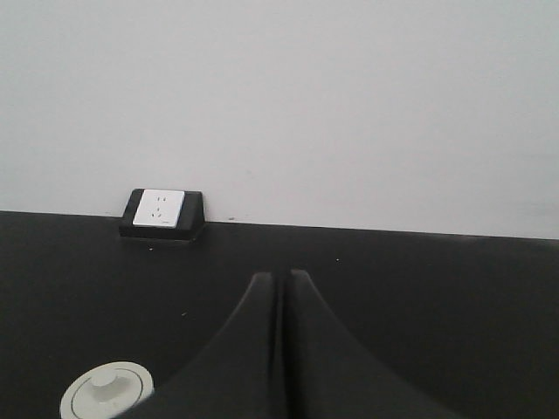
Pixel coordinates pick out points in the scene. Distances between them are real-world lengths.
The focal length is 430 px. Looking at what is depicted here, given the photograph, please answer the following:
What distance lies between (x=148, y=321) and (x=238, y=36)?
1.627ft

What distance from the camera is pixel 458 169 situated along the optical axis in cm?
81.9

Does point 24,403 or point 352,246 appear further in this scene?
point 352,246

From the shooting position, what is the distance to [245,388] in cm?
6.6

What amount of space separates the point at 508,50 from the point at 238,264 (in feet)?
1.906

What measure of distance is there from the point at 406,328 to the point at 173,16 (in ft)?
2.091

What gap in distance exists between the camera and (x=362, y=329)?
601 millimetres

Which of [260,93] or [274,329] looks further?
[260,93]

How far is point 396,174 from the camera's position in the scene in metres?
0.836

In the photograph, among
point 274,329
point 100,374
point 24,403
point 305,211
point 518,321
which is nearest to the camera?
point 274,329

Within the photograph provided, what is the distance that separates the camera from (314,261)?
76.4 cm

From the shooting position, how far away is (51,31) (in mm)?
804

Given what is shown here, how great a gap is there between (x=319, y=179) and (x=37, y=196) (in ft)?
2.013

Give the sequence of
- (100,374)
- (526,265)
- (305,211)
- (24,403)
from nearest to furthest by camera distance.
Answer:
(100,374)
(24,403)
(526,265)
(305,211)

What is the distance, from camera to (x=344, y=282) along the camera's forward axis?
70.5 centimetres

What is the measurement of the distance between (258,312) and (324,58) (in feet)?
2.372

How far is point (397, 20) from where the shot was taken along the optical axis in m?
0.723

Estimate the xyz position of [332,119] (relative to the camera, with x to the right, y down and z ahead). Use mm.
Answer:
(101, -142, 806)

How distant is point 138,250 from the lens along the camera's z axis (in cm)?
80.1

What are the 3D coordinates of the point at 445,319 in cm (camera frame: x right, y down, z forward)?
(24.0, 17.8, 62.2)

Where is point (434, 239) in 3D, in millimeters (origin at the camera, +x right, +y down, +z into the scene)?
(304, 87, 843)

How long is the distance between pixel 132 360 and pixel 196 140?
1.450 ft

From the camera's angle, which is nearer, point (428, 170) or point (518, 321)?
point (518, 321)
